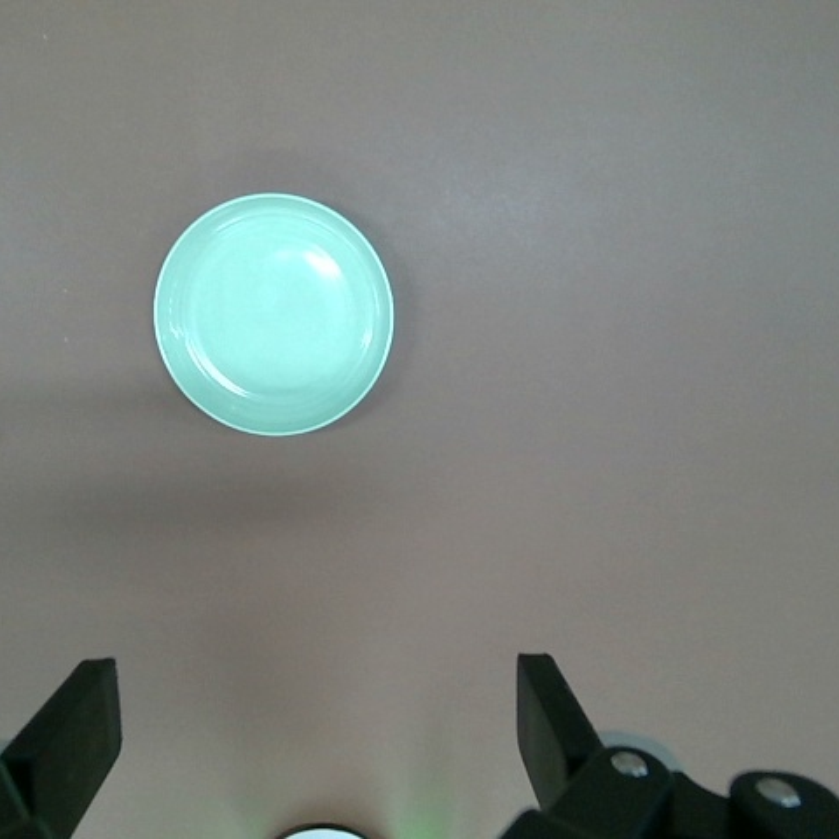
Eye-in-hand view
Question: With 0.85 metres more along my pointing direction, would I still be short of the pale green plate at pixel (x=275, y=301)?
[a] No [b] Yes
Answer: a

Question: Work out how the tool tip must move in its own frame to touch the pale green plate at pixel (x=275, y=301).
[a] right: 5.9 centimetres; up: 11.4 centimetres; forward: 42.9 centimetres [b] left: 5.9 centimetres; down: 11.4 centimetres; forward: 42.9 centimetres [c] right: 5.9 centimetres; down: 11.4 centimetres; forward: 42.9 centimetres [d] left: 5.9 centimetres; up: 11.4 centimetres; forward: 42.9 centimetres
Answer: d

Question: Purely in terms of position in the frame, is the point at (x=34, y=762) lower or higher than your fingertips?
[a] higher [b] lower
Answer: b

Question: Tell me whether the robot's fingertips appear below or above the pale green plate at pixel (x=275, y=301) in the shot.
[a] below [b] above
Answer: a

